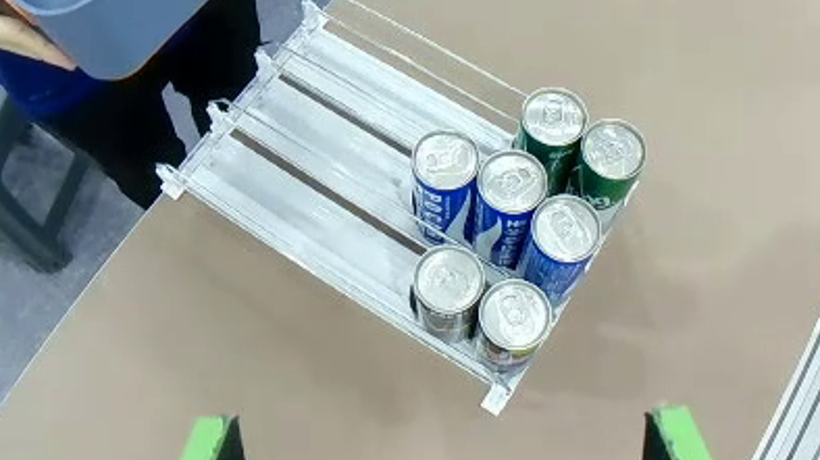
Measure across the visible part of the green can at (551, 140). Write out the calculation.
Physical size ≈ 4.6 cm
Edge pixels: (520, 131), (578, 148)
Apparent size = √((578 - 520)² + (148 - 131)²) = 60 px
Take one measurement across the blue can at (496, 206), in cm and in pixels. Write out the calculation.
Physical size ≈ 4.4 cm
Edge pixels: (475, 203), (533, 212)
Apparent size = √((533 - 475)² + (212 - 203)²) = 59 px
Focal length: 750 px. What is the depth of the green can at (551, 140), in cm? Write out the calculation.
Distance from the camera = focal length × physical size / apparent size = 750 × 4.6 / 60 = 57.5 cm
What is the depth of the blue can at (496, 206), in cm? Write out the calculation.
Distance from the camera = focal length × physical size / apparent size = 750 × 4.4 / 59 = 55.9 cm
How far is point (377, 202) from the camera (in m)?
0.688
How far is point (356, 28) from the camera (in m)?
0.768
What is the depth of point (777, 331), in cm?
65.0
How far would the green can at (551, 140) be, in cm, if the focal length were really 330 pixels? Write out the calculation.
Distance from the camera = focal length × physical size / apparent size = 330 × 4.6 / 60 = 25.3 cm
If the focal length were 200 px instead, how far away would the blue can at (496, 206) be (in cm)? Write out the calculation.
Distance from the camera = focal length × physical size / apparent size = 200 × 4.4 / 59 = 14.9 cm
